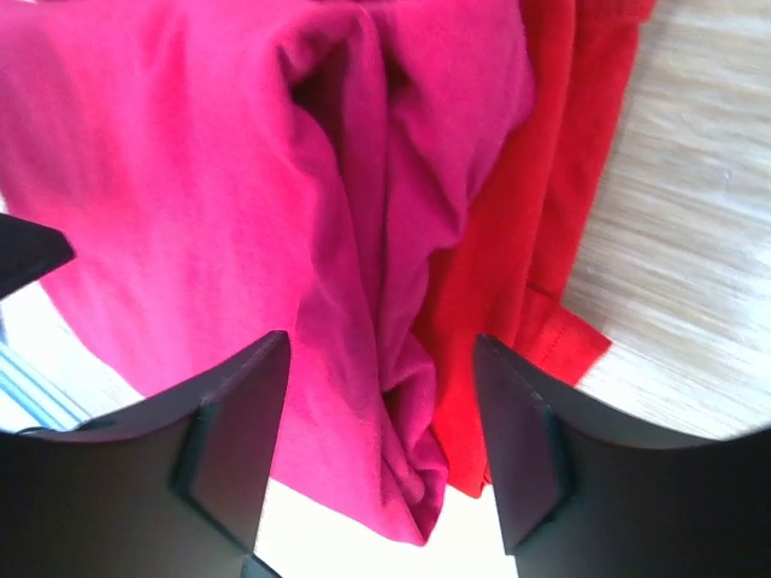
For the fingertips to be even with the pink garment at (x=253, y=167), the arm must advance 3 centimeters.
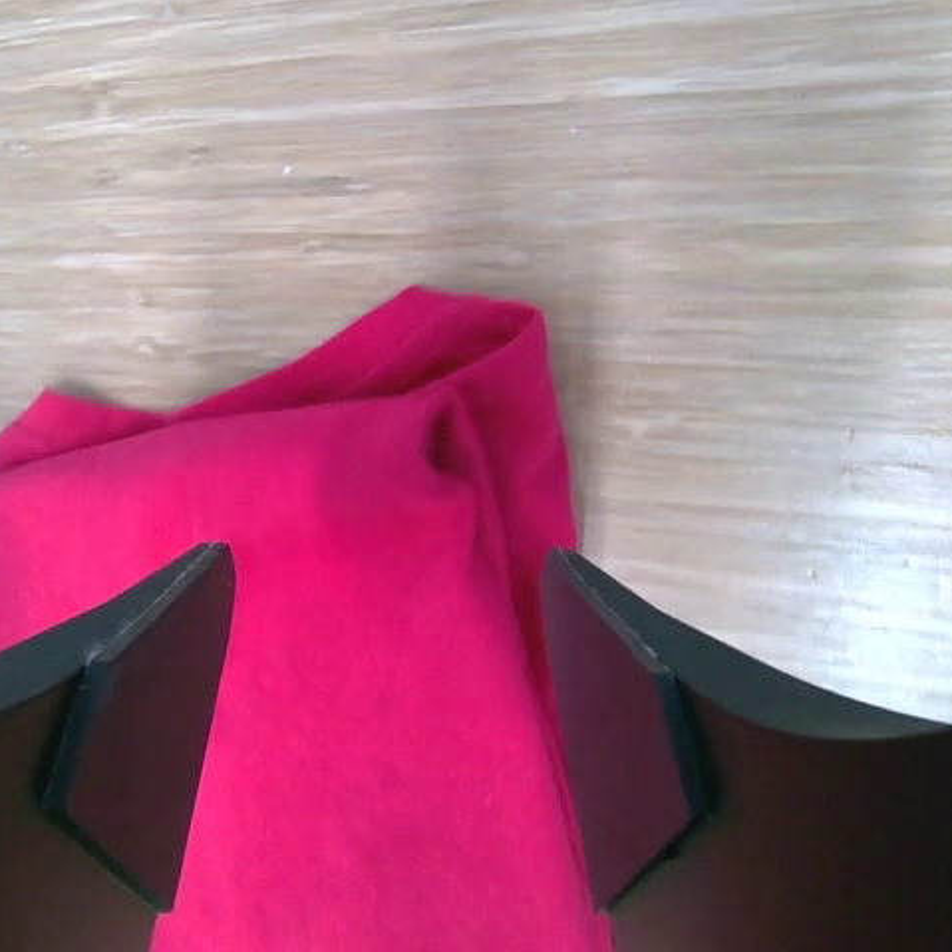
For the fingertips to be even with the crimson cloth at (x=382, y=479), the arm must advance 5 centimeters.
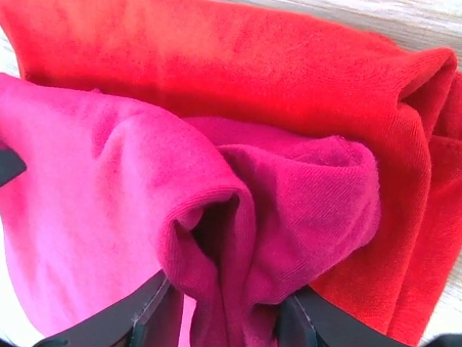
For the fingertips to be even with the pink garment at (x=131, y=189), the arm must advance 2 centimeters.
